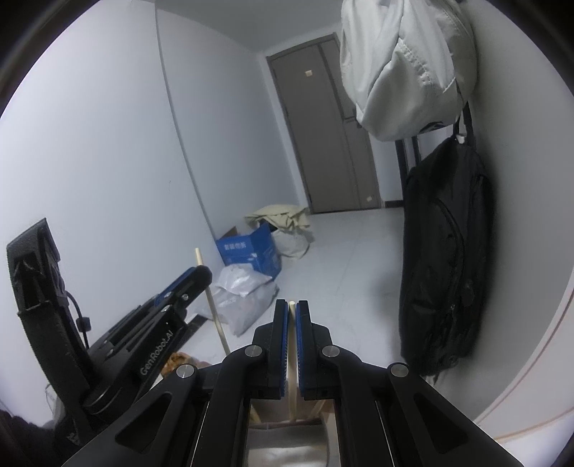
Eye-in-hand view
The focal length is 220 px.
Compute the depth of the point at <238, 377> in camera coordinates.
roughly 6.3 centimeters

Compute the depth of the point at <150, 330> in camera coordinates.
roughly 8.9 centimeters

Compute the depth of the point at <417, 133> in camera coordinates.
roughly 22.4 centimeters

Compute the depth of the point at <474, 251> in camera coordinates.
roughly 22.7 centimeters

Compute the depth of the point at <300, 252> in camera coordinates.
roughly 170.9 centimeters

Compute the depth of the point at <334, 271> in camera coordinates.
roughly 142.2 centimeters

